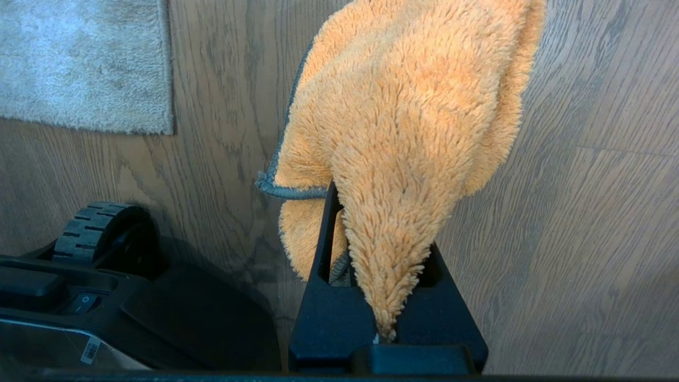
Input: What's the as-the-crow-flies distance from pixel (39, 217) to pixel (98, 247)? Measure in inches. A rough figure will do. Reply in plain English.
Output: As the crow flies, pixel (39, 217) to pixel (98, 247) is 9 inches.
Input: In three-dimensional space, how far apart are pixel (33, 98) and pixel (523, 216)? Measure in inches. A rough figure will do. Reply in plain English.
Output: A string stretched from pixel (33, 98) to pixel (523, 216) would measure 27 inches.
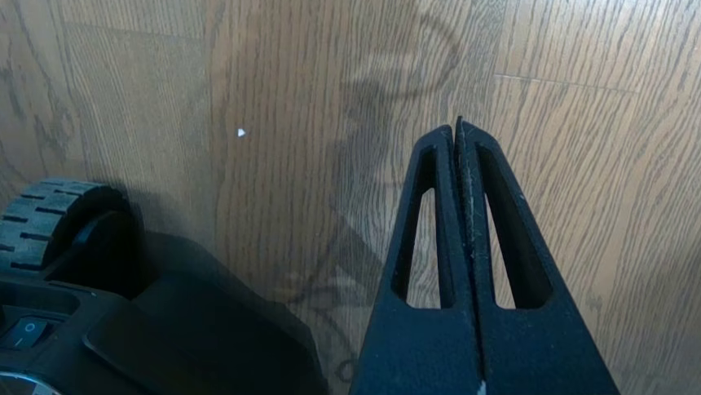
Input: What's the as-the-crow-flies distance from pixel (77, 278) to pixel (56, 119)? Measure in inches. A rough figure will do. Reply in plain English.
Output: As the crow flies, pixel (77, 278) to pixel (56, 119) is 7 inches.
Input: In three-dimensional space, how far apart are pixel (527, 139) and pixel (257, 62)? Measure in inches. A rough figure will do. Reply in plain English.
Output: A string stretched from pixel (527, 139) to pixel (257, 62) would measure 10 inches.
